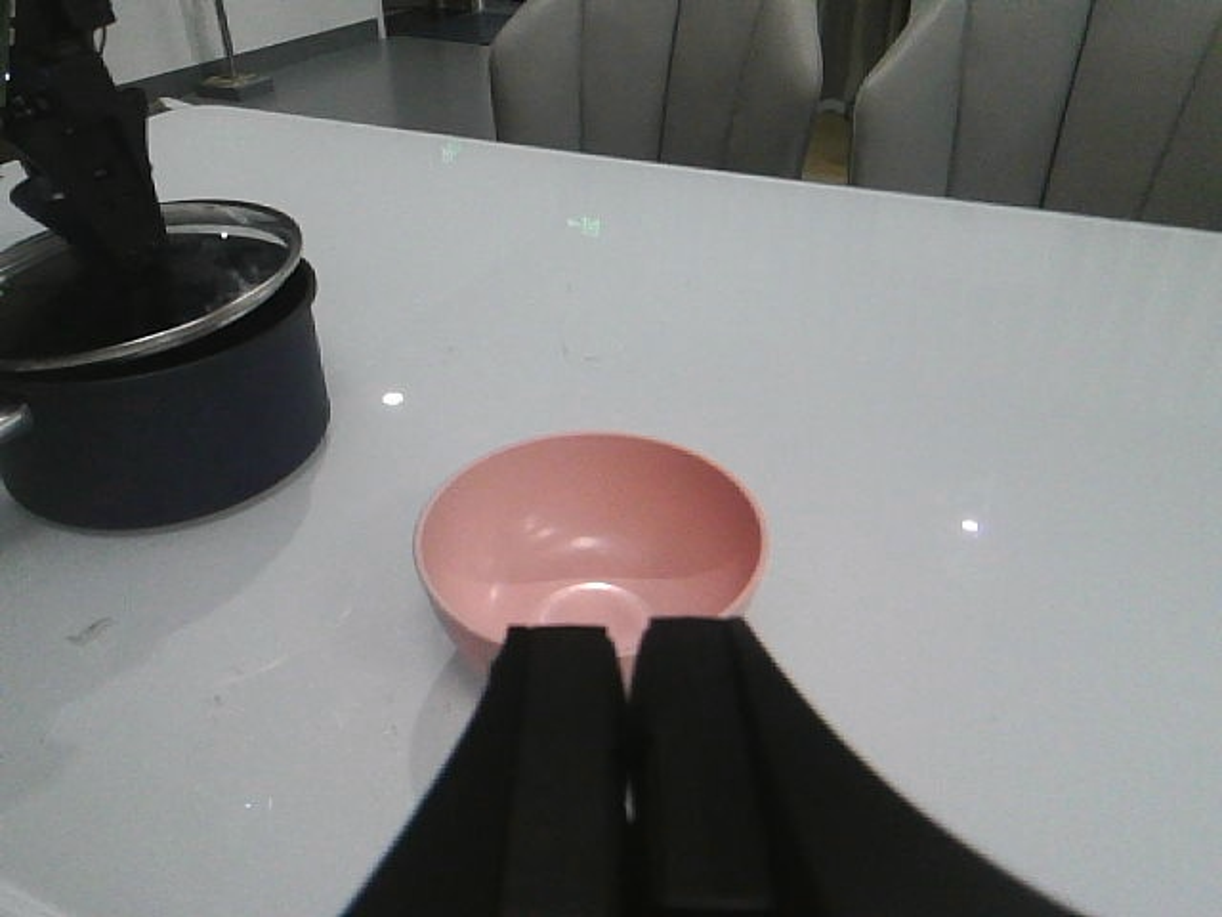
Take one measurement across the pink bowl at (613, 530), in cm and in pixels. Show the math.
Physical size ≈ 13.3 cm
Edges: (415, 553), (764, 553)
Size in pixels = 764 - 415 = 349 px
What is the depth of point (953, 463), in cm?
50.5
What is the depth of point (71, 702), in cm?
36.5
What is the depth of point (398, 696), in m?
0.37
